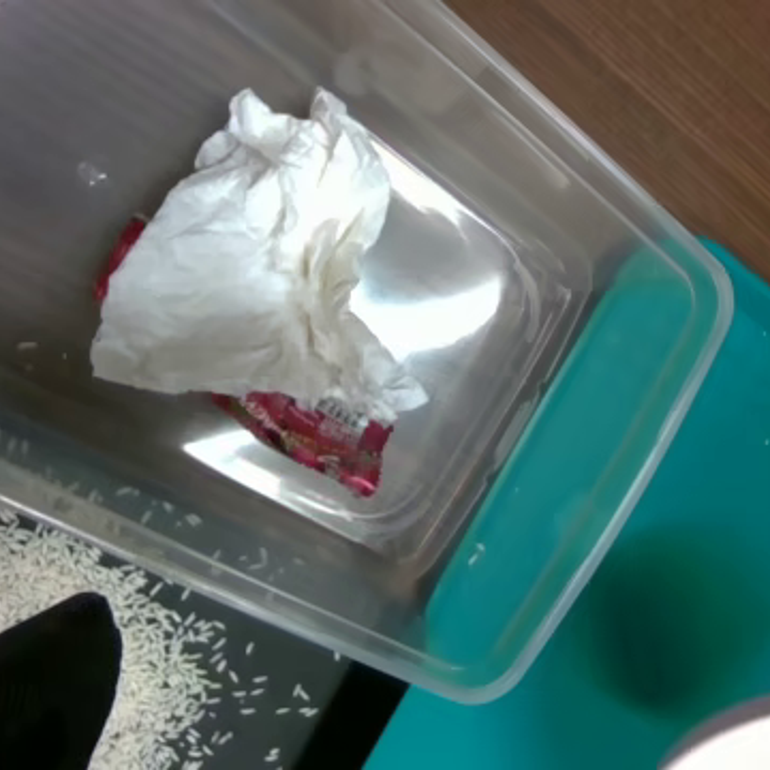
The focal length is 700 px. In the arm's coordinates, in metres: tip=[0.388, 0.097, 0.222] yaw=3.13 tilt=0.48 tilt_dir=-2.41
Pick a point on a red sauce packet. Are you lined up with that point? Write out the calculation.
Red sauce packet: at (326, 437)
Going straight down, the gripper lands at: (282, 411)
Offset right in the picture ≈ 0.017 m
Offset up in the picture ≈ -0.012 m
Picture right, in the arm's axes = (cos(yaw), sin(yaw)) = (cos(3.13), sin(3.13)) = (-1.000, 0.012)
Picture up, in the arm's axes = (-sin(yaw), cos(yaw)) = (-0.012, -1.000)
Move = offset right * picture right + offset up * picture up = 0.017 * (-1.000, 0.012) + (-0.012) * (-0.012, -1.000) = (-0.017, 0.012) m
New position = tip + move = (0.388, 0.097) + (-0.017, 0.012) = (0.371, 0.109) m
Length of the move = sqrt((-0.017)^2 + 0.012^2) = 0.021 m
Lined up (within 0.02 m)? 0.021 >= 0.02, so no
